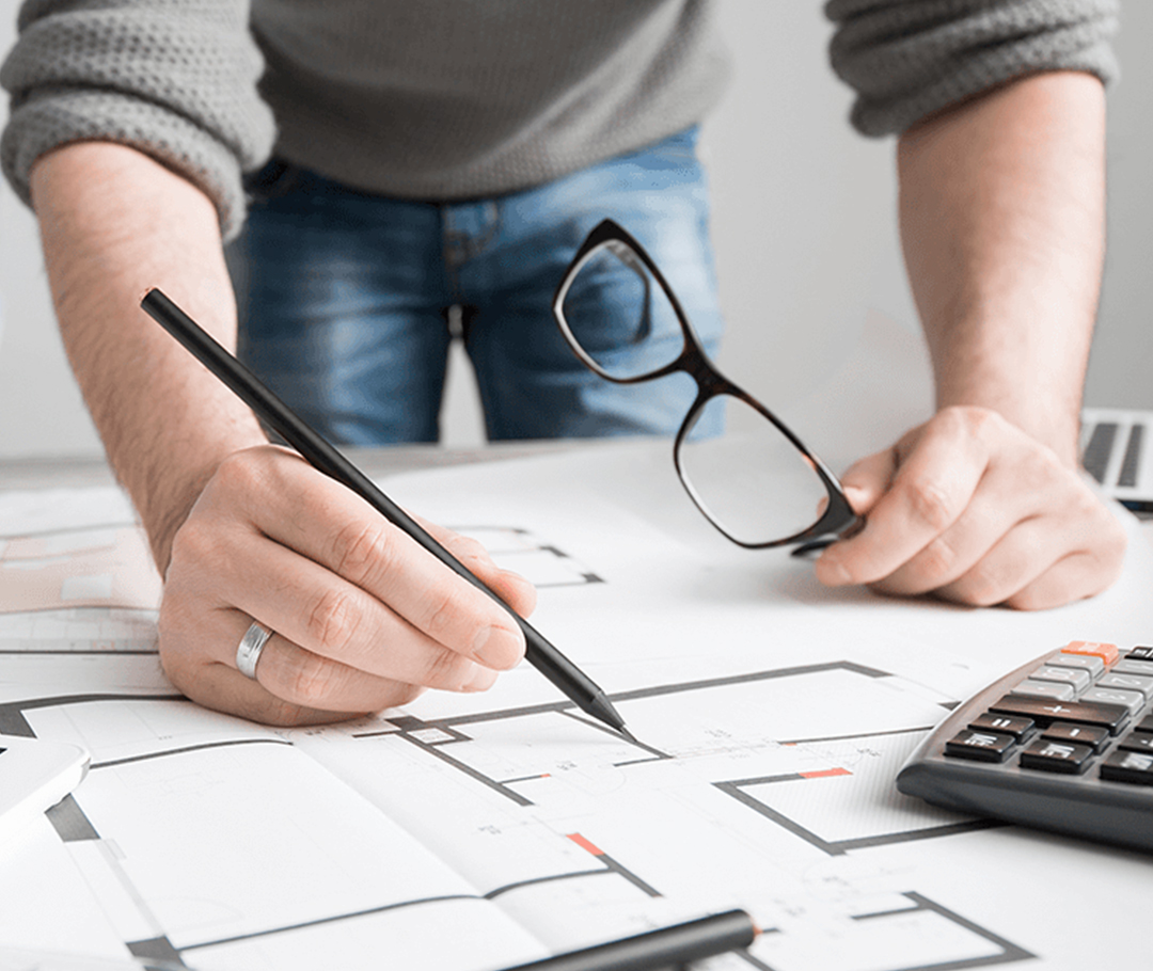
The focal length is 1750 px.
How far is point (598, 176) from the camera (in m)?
0.804
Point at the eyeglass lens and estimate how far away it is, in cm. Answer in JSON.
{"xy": [748, 474], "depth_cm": 61.0}
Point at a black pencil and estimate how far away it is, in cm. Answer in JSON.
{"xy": [365, 490], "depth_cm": 42.9}
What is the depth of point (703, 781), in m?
0.389
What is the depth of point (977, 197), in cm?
64.3
